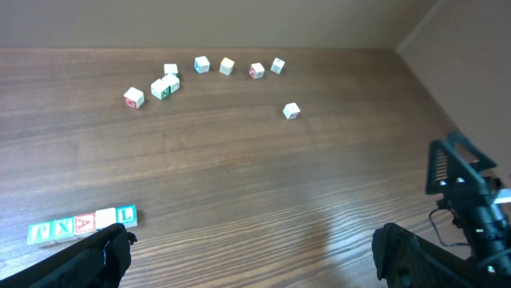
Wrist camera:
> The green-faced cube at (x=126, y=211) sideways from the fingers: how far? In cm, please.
left 22.3
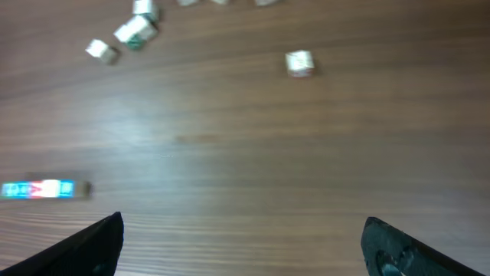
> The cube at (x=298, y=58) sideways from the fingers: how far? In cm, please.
right 8.8
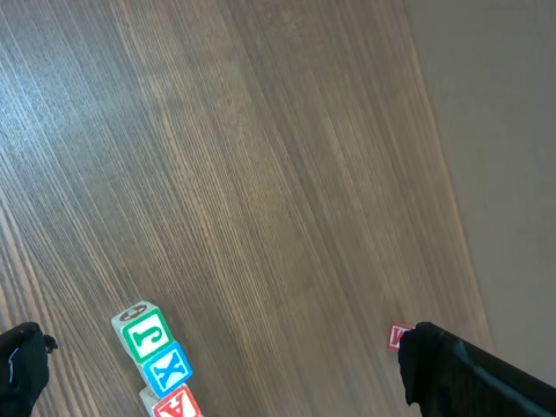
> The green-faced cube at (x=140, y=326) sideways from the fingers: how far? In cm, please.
left 6.1
